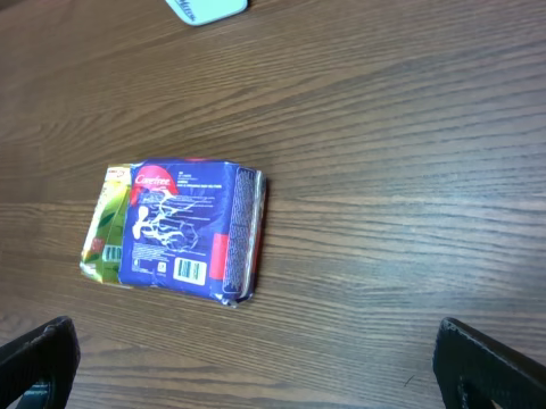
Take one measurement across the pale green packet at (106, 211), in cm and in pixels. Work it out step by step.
Actual size: about 12.9 cm
Endpoints: (99, 280), (111, 165)
Apparent size = sqrt((111 - 99)^2 + (280 - 165)^2) = 116 px
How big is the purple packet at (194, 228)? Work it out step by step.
Actual size: about 12.9 cm
Endpoints: (126, 220), (258, 237)
Apparent size = sqrt((258 - 126)^2 + (237 - 220)^2) = 133 px
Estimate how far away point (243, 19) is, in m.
0.412
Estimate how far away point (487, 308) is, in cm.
26.0
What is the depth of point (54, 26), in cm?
60.2
